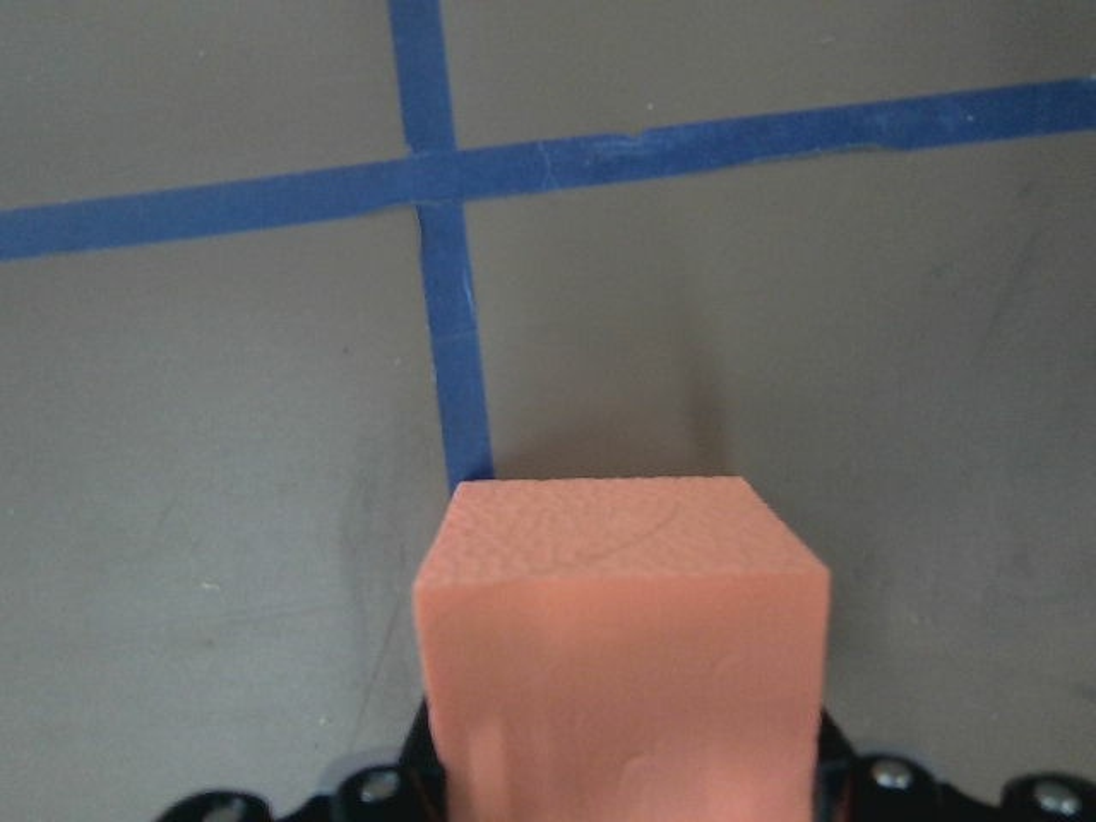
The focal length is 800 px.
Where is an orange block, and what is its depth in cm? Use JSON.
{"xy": [622, 632], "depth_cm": 10.8}
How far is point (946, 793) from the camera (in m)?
0.103
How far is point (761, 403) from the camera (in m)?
0.165
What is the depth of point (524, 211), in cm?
16.0
